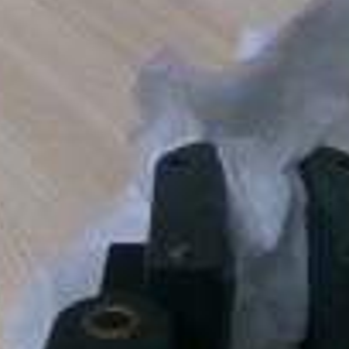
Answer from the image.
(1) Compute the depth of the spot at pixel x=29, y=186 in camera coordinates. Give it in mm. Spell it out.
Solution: One hundred forty-seven millimetres.
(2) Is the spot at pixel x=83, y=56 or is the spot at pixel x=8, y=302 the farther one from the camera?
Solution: The spot at pixel x=83, y=56.
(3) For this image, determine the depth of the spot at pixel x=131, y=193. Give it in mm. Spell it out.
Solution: One hundred thirty-eight millimetres.
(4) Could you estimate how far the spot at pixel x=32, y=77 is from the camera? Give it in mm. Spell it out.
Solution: One hundred fifty-seven millimetres.
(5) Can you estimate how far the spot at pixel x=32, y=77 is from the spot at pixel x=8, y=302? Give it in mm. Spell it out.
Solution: Forty-eight millimetres.
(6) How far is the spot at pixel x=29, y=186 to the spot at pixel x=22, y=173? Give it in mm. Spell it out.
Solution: Three millimetres.
